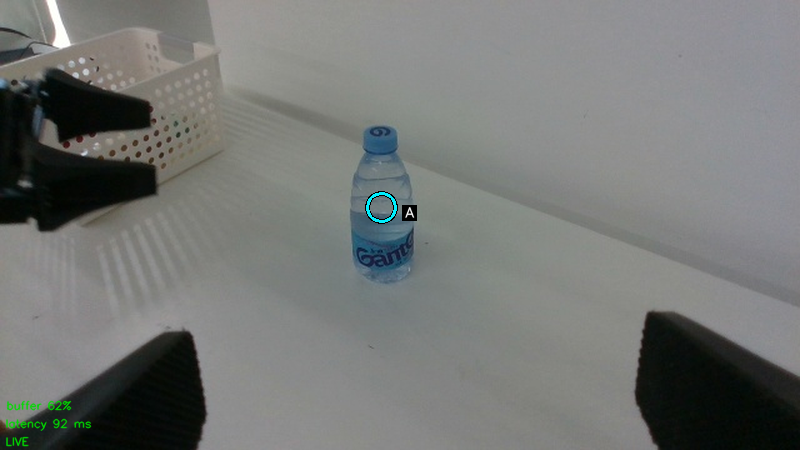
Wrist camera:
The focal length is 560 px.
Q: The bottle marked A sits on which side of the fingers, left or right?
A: Left
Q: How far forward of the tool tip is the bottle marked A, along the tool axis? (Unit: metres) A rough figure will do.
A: 0.42 metres
